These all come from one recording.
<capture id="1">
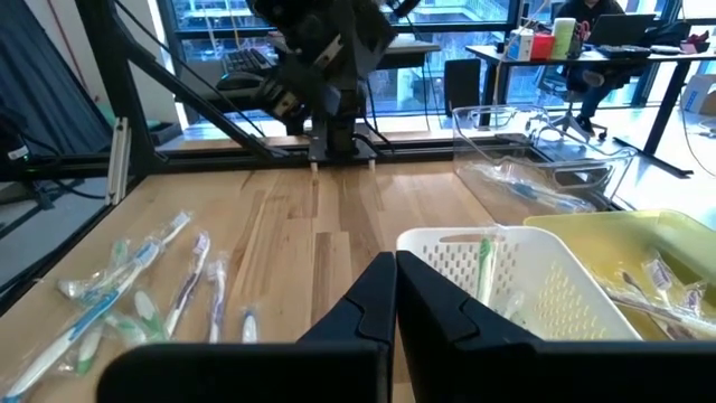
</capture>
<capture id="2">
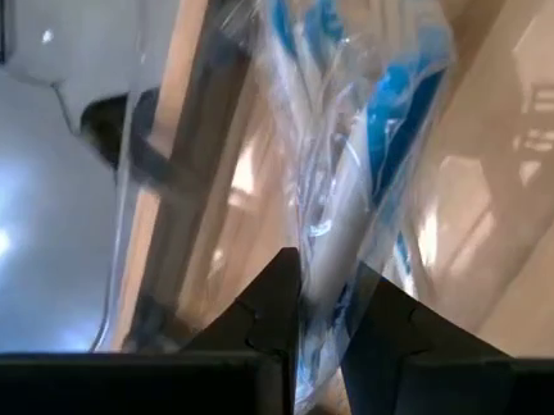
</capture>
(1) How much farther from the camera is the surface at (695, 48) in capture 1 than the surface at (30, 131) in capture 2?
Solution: 0.88 metres
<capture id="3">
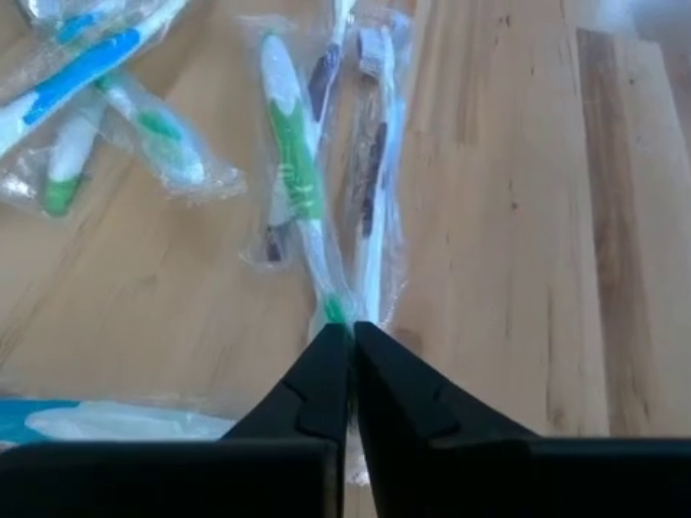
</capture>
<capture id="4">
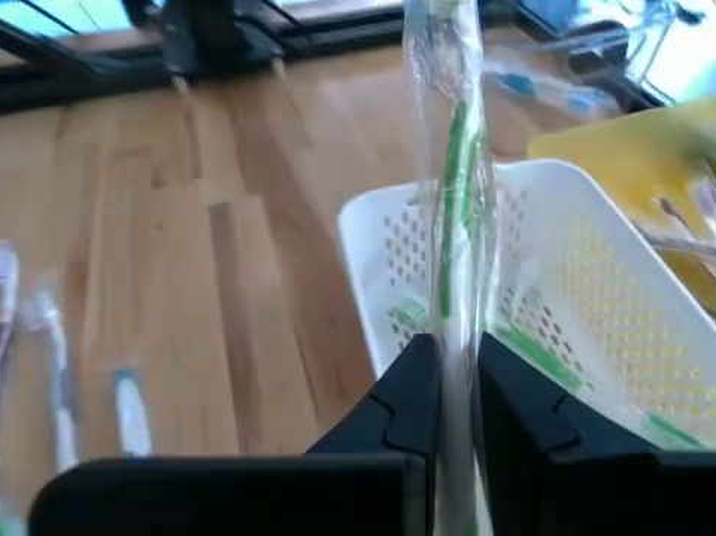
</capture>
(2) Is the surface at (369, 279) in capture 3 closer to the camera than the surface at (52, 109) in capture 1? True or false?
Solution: True
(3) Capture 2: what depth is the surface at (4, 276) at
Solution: Approx. 1.89 metres
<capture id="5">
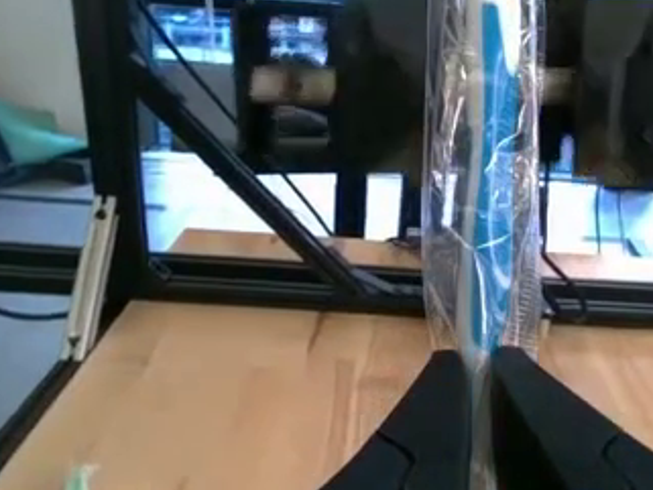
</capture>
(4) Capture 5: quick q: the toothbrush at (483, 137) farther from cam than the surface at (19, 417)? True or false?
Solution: False
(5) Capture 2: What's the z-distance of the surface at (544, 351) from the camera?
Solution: Approx. 0.20 metres
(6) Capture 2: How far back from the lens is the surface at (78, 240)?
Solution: Approx. 1.60 metres
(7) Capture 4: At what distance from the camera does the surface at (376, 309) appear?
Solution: Approx. 0.32 metres
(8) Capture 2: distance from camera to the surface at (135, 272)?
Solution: Approx. 0.26 metres
